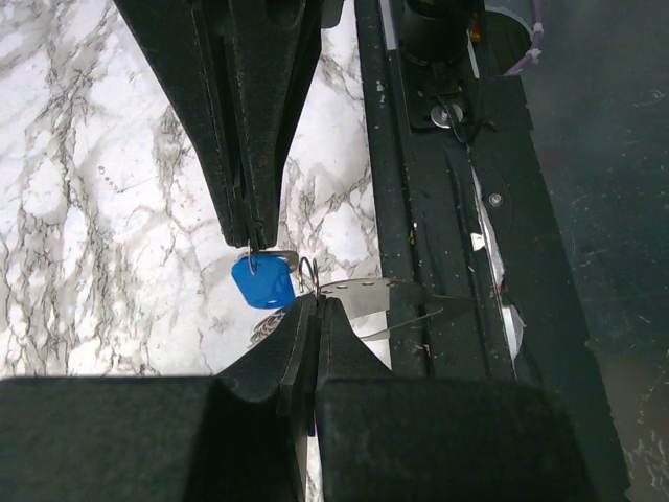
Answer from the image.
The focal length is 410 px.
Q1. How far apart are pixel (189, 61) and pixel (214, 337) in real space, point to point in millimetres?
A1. 283 mm

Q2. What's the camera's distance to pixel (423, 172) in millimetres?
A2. 383 mm

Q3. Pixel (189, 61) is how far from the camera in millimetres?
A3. 96 mm

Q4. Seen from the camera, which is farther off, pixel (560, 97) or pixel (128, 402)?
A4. Pixel (560, 97)

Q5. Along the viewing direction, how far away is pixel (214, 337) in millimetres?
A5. 345 mm

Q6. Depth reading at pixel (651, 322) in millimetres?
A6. 315 mm

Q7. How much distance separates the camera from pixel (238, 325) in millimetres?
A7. 347 mm

